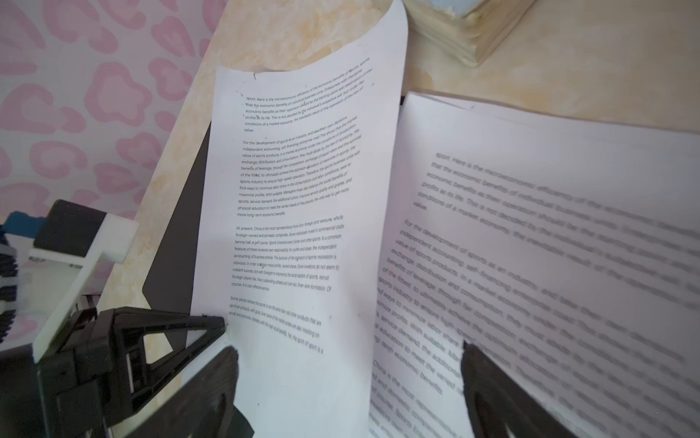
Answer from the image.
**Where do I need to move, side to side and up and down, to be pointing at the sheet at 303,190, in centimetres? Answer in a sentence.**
Shift it 3.7 centimeters to the left and 1.2 centimeters up.

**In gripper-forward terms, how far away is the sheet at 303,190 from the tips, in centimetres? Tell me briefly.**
14.2 centimeters forward.

